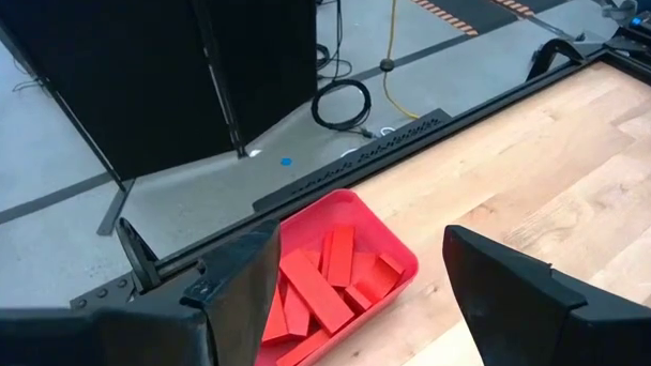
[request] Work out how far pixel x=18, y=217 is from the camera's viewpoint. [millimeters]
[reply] 1470
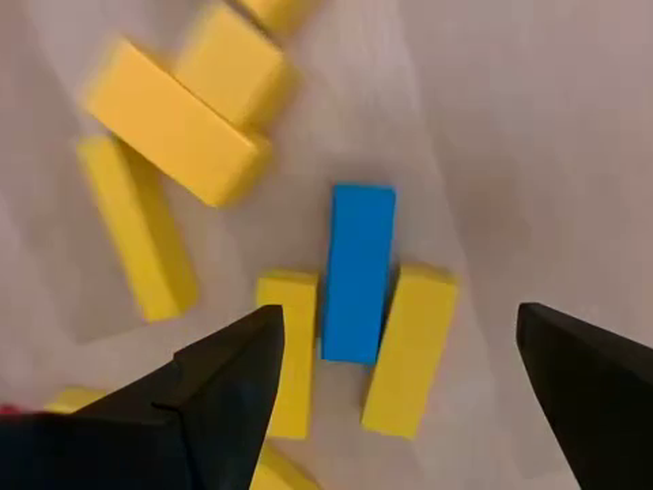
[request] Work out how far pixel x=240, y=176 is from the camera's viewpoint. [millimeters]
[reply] 163
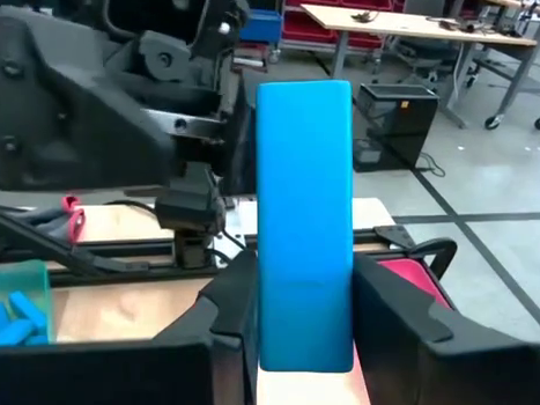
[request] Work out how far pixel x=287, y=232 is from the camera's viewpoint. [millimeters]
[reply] 95
